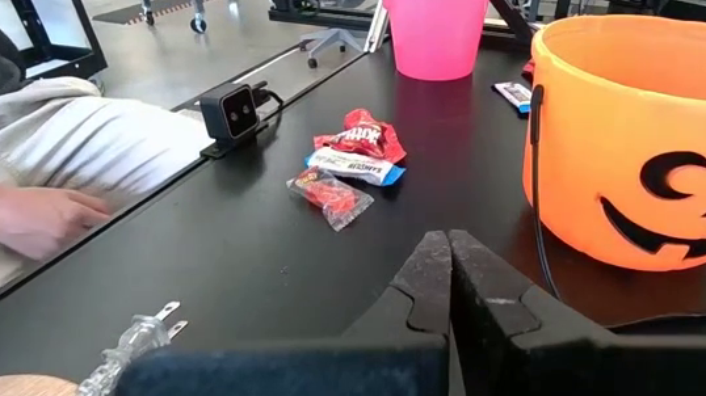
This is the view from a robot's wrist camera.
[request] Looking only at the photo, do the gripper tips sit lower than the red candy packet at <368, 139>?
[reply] Yes
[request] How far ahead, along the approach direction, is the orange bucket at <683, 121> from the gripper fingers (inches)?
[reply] Approximately 4.3 in
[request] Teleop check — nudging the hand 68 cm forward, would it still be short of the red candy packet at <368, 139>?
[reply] No
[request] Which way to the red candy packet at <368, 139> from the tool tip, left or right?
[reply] Left
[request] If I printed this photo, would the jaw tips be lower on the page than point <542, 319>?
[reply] No
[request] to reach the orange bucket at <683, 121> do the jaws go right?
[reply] Yes
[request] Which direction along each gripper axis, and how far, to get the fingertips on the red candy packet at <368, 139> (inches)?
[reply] 1.7 in to the left; 1.8 in down; 11.4 in forward
